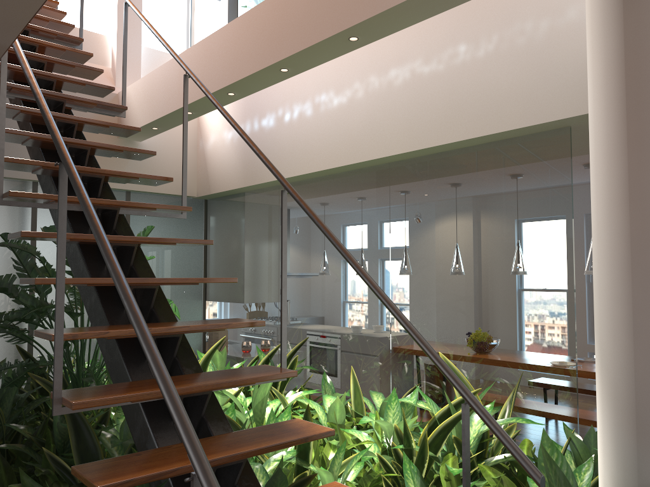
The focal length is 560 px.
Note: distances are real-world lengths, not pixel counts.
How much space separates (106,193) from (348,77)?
186 cm

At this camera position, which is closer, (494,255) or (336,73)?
(494,255)

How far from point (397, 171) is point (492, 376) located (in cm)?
140

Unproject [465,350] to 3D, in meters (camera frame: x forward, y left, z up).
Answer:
(3.19, -0.80, -0.61)

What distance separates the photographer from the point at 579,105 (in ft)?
8.55

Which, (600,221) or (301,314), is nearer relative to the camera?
(600,221)

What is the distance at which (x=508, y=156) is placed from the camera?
3.03 metres

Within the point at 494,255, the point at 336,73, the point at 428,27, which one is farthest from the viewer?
the point at 336,73

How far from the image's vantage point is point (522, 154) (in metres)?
2.98

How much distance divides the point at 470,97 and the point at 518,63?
12.1 inches

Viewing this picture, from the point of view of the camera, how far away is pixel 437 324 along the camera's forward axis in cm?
334

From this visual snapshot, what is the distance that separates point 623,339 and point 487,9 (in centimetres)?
204

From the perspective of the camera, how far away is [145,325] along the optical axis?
1.16 metres

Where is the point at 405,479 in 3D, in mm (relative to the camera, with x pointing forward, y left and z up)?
(2068, -297, -866)

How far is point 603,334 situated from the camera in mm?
1722

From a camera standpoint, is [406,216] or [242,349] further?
[242,349]

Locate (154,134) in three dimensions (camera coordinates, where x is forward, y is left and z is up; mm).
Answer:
(4713, 1427, 911)

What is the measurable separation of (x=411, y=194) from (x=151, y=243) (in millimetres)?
1776

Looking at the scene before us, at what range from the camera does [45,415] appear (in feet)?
10.4

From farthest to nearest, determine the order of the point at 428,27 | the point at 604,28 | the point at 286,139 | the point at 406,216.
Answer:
1. the point at 286,139
2. the point at 406,216
3. the point at 428,27
4. the point at 604,28

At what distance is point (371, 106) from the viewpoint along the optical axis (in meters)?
3.62

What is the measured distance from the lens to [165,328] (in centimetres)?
190

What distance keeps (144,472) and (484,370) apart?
2.13m
